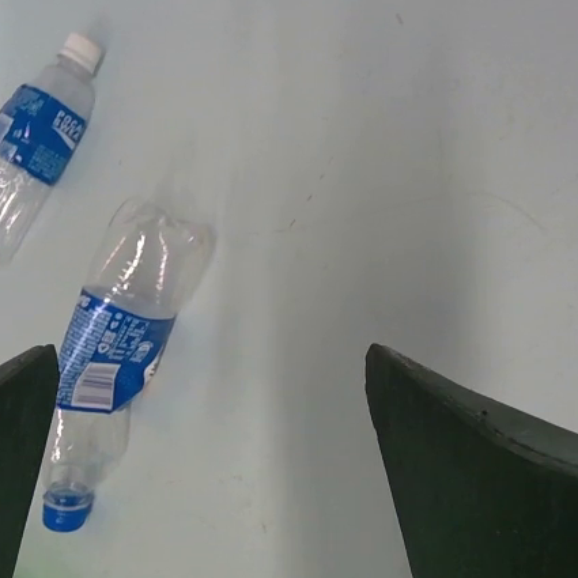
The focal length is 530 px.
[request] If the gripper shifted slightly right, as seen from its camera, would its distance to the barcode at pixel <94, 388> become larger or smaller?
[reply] Larger
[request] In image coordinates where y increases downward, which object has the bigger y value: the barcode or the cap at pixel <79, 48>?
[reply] The barcode
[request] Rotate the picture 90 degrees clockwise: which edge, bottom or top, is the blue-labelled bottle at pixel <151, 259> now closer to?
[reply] Top
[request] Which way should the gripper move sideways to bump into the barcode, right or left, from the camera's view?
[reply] Left
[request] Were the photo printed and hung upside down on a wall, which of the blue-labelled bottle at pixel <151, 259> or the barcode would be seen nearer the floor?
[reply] The blue-labelled bottle
